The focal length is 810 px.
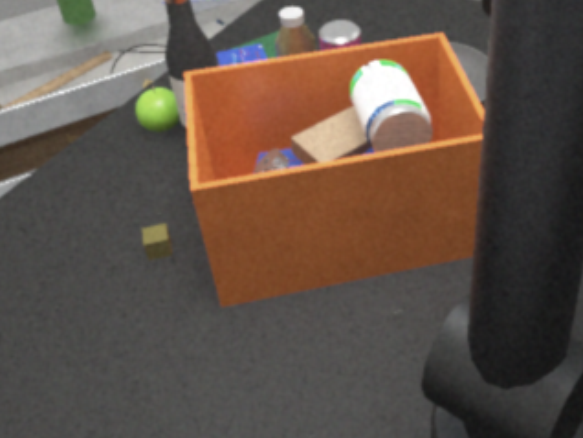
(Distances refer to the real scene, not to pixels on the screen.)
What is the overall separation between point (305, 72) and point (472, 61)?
31.5 centimetres

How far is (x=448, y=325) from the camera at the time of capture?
0.66 meters

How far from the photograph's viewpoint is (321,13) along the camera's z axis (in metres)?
1.31

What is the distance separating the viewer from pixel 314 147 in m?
0.89

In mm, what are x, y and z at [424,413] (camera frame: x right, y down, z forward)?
(125, 182, 776)

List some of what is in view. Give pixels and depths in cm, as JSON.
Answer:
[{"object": "block", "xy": [156, 242], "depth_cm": 94.5}, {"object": "jar", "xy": [389, 107], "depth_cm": 80.3}]

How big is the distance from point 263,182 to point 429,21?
1.990ft

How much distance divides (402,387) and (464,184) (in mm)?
210

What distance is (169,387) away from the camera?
2.743ft

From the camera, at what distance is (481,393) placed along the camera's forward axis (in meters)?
0.64

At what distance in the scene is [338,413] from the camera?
31.06 inches

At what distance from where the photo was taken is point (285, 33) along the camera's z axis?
1.05 m

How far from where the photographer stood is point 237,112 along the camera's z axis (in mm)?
964

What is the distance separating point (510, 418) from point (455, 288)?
0.27m

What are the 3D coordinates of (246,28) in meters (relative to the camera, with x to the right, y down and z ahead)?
(-0.073, -0.305, 1.304)
